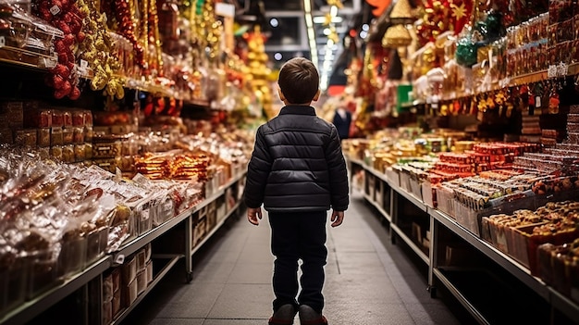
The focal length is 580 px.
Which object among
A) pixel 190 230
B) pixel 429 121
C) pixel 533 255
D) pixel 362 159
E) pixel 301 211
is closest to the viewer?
pixel 533 255

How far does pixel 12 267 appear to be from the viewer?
70.5 inches

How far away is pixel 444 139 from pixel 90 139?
328 centimetres

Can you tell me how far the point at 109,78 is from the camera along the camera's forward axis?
3.40m

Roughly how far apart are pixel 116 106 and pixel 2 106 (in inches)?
70.1

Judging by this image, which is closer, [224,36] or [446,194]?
[446,194]

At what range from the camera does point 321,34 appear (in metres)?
16.8

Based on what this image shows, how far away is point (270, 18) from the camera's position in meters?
16.3

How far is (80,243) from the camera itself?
7.18 feet

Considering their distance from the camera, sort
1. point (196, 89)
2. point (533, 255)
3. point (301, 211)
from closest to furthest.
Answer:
point (533, 255) < point (301, 211) < point (196, 89)

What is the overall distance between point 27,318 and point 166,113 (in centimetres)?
454

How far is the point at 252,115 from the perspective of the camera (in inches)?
501

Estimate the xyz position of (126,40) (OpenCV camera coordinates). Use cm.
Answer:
(-111, -83, 395)

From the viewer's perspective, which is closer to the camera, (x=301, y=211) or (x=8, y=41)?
(x=8, y=41)

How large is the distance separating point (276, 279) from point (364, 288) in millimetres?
1167

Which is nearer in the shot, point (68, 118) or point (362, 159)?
point (68, 118)

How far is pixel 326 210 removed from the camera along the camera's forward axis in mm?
3047

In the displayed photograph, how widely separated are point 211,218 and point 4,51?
333 centimetres

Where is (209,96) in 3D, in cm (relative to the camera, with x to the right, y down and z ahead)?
(-97, -79, 702)

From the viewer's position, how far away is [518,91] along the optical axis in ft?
11.8

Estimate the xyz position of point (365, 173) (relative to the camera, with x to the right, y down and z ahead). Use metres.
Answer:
(1.08, 0.16, 8.22)

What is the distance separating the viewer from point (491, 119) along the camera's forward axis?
16.8 ft

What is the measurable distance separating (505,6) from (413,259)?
2182 mm
